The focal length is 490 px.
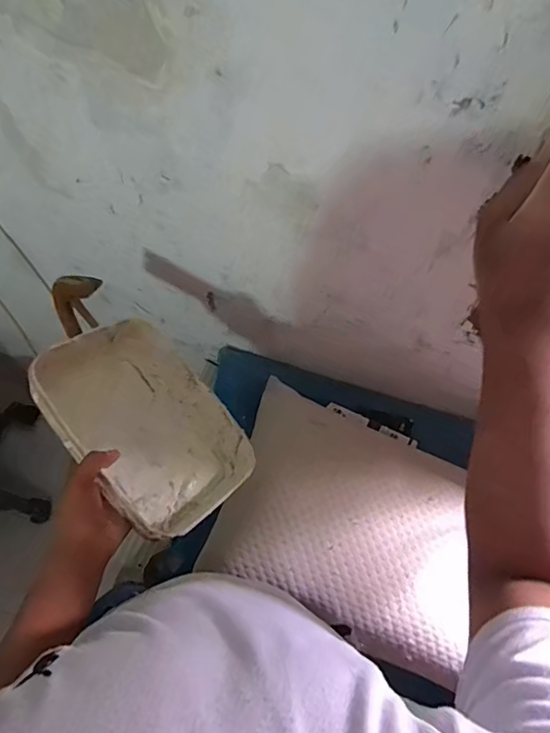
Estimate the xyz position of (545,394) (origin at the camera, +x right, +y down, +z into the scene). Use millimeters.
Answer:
(207, 21, 375)

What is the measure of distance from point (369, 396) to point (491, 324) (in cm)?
59.2

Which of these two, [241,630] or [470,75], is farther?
[470,75]

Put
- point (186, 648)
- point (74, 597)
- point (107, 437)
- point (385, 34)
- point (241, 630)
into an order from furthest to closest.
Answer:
point (107, 437) → point (74, 597) → point (385, 34) → point (241, 630) → point (186, 648)

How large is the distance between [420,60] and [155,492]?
517 millimetres

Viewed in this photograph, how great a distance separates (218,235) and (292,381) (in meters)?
0.373

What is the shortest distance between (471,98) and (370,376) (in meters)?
0.543

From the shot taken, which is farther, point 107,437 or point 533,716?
point 107,437

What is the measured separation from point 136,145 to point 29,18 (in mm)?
144

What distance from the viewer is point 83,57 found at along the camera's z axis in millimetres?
465

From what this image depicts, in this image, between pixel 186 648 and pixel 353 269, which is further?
pixel 353 269

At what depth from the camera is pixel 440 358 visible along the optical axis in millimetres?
784

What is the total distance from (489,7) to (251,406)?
709 mm

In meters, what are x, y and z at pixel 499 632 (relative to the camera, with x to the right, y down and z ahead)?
(0.151, 0.179, 0.328)

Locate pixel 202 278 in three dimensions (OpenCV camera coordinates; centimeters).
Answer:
(-11.7, -14.0, 78.0)

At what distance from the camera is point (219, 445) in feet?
2.255

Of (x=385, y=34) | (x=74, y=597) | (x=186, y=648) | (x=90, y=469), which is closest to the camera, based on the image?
(x=186, y=648)

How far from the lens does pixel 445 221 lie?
0.536 metres

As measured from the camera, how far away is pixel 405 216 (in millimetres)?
547

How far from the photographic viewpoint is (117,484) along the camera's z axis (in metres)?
0.576

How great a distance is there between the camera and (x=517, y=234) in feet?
1.132

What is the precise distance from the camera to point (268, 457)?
30.51 inches

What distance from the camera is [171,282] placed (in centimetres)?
81.5
